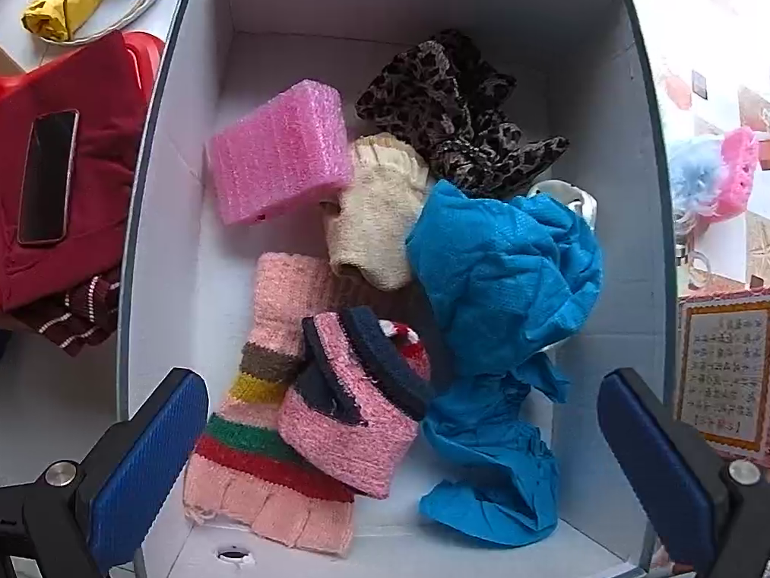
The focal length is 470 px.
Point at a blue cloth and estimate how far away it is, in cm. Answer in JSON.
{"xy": [505, 315], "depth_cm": 16.5}
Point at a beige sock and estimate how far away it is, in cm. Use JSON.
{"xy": [376, 216], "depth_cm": 19.8}
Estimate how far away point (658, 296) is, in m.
0.173
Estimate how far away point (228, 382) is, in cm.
21.5
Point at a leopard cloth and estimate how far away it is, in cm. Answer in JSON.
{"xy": [458, 100], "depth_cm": 21.4}
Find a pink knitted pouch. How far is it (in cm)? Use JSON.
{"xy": [350, 428], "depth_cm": 16.7}
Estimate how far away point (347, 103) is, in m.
0.251
